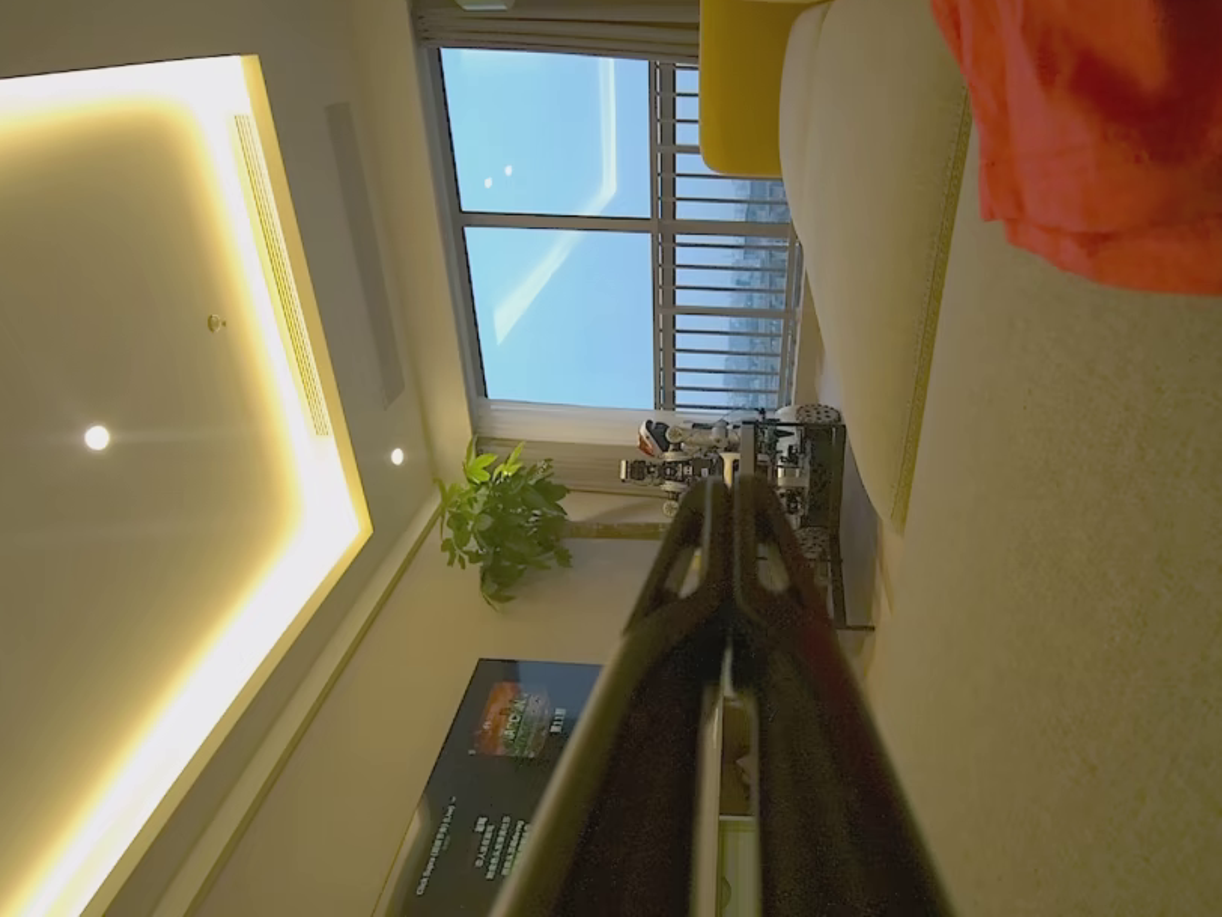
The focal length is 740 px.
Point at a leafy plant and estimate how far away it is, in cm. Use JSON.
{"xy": [501, 517], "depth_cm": 368.7}
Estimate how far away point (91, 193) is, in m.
2.264
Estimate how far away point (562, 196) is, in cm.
399.2
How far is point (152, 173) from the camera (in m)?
2.502
